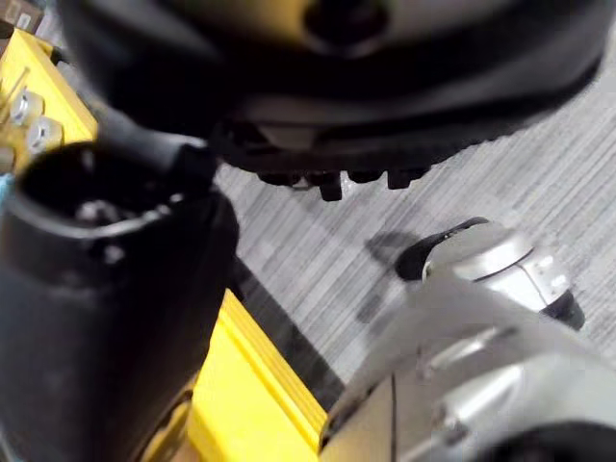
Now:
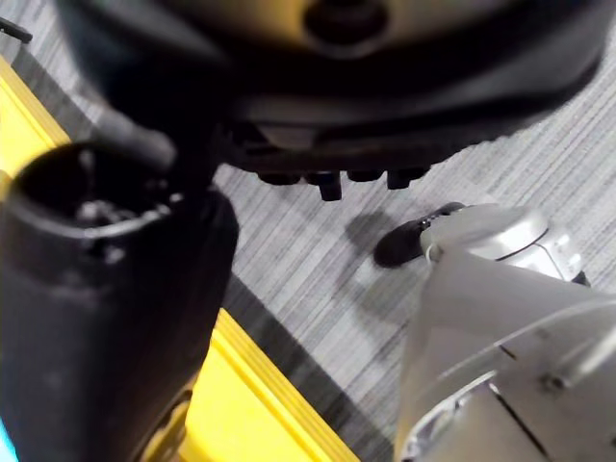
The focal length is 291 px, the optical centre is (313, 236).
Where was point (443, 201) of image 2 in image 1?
[465, 216]
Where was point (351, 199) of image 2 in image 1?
[373, 214]
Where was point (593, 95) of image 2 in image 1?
out of view
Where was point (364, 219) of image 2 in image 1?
[385, 233]
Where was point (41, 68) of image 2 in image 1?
hidden
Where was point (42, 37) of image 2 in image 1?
hidden
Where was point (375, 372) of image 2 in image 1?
hidden
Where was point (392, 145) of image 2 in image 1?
on the gripper
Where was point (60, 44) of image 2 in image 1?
hidden
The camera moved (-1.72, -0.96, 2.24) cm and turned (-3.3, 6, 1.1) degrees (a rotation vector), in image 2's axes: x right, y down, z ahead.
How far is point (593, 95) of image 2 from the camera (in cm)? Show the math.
Match in image 1: out of view, so can't triangulate
Depth by eye: about 48.2 cm
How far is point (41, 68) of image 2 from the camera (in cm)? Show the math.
Match in image 1: hidden, so can't triangulate
Depth by eye: about 86.8 cm
